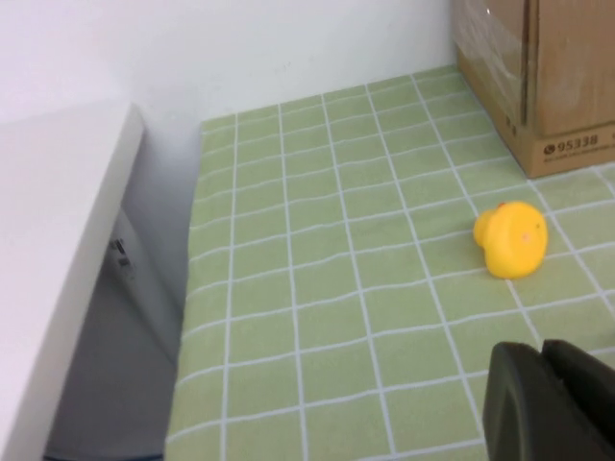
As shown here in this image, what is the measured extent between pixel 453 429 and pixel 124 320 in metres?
0.52

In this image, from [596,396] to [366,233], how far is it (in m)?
0.34

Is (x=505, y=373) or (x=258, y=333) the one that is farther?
(x=258, y=333)

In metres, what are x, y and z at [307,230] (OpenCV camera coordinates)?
(0.003, -0.006, 0.452)

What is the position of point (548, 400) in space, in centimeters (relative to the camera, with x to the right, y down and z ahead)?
(3.6, 2.4, 8.7)

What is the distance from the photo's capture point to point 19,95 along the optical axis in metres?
0.61

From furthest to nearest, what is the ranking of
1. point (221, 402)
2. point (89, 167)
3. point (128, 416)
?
point (128, 416)
point (89, 167)
point (221, 402)

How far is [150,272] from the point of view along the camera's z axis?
2.296 feet

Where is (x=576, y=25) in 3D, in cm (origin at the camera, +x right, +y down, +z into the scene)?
(16.6, -13.0, 35.7)

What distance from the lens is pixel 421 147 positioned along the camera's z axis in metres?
0.50

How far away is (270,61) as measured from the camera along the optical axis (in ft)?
1.92

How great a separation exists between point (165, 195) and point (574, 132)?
1.488 ft

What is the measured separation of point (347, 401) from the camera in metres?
0.33

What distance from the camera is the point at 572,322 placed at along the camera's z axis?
34.0 cm

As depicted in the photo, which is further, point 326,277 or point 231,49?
point 231,49

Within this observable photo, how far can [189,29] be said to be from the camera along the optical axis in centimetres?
56.2

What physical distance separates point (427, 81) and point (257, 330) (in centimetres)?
33.1

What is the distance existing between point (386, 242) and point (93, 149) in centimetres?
31.1

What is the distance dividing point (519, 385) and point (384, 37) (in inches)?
20.81

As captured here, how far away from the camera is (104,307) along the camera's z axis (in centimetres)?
70.7

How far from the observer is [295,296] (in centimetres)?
40.1

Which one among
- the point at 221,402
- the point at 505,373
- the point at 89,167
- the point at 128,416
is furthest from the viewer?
the point at 128,416

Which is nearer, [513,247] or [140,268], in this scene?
[513,247]
